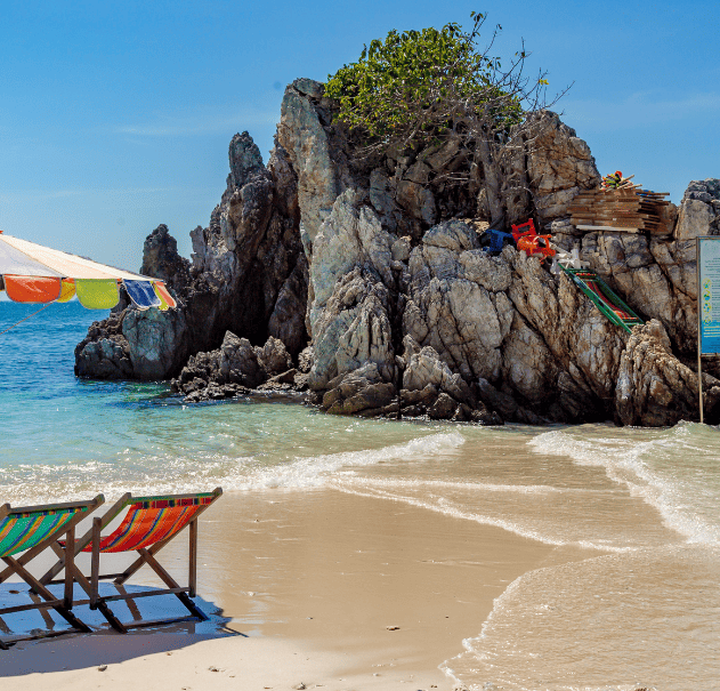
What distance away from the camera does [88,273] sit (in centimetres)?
621

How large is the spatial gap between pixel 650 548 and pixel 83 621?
248 inches

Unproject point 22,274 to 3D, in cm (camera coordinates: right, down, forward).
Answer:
(-253, -53, 563)

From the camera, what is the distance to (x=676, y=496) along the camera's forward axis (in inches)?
476

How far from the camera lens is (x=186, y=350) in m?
33.7

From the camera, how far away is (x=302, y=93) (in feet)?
96.7

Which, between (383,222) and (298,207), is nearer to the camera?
(383,222)

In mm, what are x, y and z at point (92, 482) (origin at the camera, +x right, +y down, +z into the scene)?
(-4702, 2406, 13415)

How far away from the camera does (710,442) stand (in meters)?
17.5

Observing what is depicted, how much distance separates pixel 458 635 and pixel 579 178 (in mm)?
21788

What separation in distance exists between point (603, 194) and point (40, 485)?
711 inches

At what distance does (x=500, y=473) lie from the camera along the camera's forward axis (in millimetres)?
14151

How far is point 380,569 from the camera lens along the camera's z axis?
27.2 ft

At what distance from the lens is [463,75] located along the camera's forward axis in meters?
26.7

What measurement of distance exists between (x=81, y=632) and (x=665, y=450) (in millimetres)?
13553

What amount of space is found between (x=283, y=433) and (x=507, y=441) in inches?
211

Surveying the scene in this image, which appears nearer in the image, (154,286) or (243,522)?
(154,286)

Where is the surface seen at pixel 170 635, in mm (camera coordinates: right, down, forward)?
(-1534, 2340, 6230)

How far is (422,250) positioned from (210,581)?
18.0 meters

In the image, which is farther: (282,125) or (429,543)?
(282,125)

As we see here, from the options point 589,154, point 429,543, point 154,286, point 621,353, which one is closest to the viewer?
point 154,286

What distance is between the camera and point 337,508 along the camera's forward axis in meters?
11.3

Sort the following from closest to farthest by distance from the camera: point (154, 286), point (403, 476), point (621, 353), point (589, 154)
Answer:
point (154, 286) → point (403, 476) → point (621, 353) → point (589, 154)
